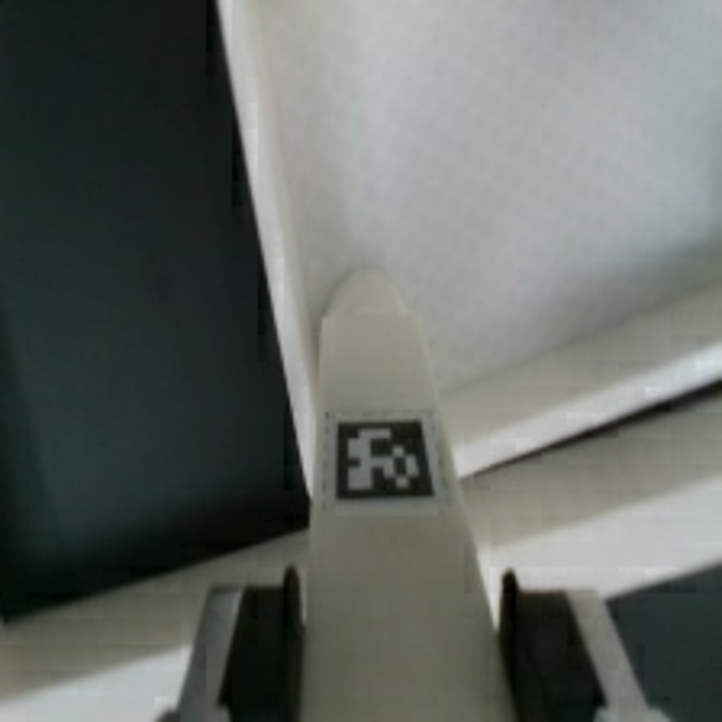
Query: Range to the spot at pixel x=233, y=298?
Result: 18.9 centimeters.
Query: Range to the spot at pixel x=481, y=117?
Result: 17.6 centimeters.
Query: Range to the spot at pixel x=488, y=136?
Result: 17.7 centimeters.
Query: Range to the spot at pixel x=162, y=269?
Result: 18.6 centimeters.
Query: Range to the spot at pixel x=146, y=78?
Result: 17.3 centimeters.
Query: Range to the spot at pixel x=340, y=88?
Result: 17.2 centimeters.
